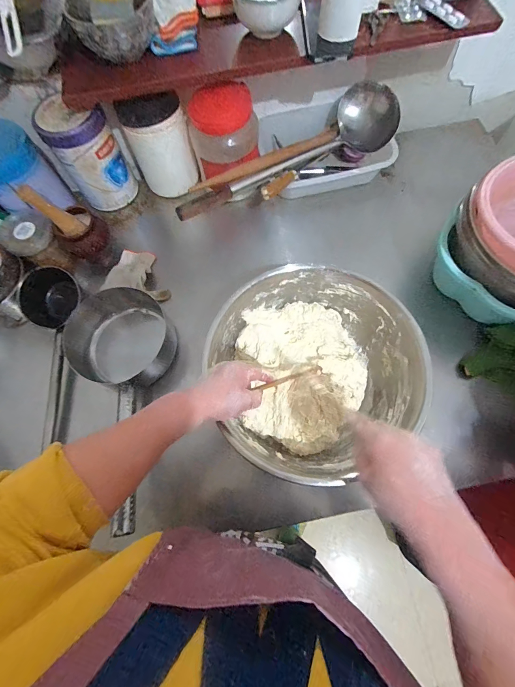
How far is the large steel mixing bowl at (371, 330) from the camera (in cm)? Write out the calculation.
Edge pixels: (202, 371), (431, 371)
Physical span ~ 38.3 cm
Apparent span = 431 - 202 = 229 px
Focal length ~ 310 px
Distance from the camera = focal length * physical span / apparent span = 310 * 38.3 / 229 = 51.8 cm
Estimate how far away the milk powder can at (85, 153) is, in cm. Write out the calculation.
Edge pixels: (50, 95), (129, 204)
Physical span ~ 28.2 cm
Apparent span = sqrt((129 - 50)**2 + (204 - 95)**2) = 135 px
Distance from the camera = focal length * physical span / apparent span = 310 * 28.2 / 135 = 64.8 cm
